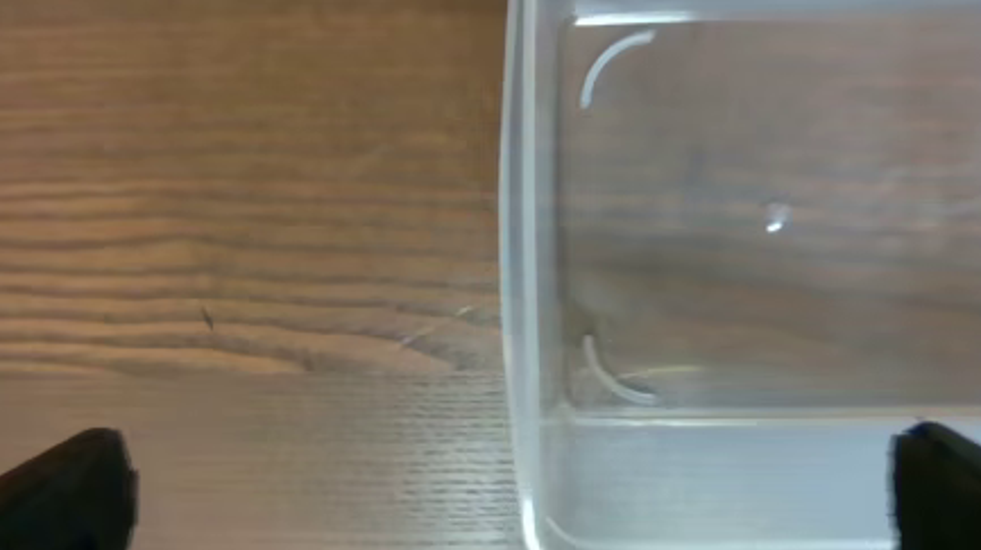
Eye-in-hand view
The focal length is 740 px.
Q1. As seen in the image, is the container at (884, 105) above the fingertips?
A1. yes

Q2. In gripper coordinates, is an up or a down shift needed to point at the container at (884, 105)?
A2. down

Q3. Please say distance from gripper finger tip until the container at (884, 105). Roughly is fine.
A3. 244 mm

